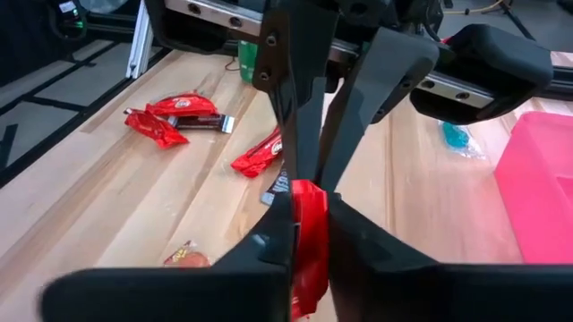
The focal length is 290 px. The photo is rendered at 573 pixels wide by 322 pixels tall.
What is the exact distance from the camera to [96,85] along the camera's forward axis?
2.045 metres

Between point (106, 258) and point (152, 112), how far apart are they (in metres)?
0.177

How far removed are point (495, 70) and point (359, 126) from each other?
0.086m

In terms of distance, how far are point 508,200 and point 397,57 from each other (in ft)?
0.792

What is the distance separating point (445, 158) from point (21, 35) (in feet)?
9.121

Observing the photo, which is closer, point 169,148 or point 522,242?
point 522,242

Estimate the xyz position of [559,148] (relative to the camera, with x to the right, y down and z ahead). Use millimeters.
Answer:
(274, -12, 288)

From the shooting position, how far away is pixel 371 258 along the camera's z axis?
62mm

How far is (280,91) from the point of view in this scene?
0.143 meters

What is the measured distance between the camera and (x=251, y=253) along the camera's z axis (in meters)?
0.063

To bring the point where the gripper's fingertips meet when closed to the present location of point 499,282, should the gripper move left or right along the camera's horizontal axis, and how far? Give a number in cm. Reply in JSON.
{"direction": "right", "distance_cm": 1.6}

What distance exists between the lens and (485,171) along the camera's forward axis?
1.024 feet

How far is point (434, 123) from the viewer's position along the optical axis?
1.221 ft

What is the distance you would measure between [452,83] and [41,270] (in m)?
0.312

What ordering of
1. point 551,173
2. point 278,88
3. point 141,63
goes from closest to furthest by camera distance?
point 278,88 → point 551,173 → point 141,63

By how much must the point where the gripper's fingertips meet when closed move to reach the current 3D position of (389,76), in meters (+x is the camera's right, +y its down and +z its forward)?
(0.032, -0.053, 0.011)

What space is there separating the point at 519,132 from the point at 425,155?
0.087 metres

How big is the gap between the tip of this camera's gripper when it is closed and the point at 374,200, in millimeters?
189

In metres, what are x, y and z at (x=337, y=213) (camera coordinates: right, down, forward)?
(0.016, 0.016, 0.086)

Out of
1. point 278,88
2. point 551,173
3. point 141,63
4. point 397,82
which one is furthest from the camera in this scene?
point 141,63

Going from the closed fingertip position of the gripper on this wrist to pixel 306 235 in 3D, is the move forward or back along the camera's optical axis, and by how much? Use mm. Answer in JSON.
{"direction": "back", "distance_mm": 23}

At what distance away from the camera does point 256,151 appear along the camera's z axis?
11.90 inches

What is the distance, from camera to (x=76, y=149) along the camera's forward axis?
32.4 cm

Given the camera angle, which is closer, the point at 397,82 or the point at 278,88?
the point at 397,82

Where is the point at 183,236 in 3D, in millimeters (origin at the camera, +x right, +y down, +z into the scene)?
(-87, 66, 249)

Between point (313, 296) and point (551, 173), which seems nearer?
point (313, 296)

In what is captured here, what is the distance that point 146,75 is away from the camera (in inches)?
17.64
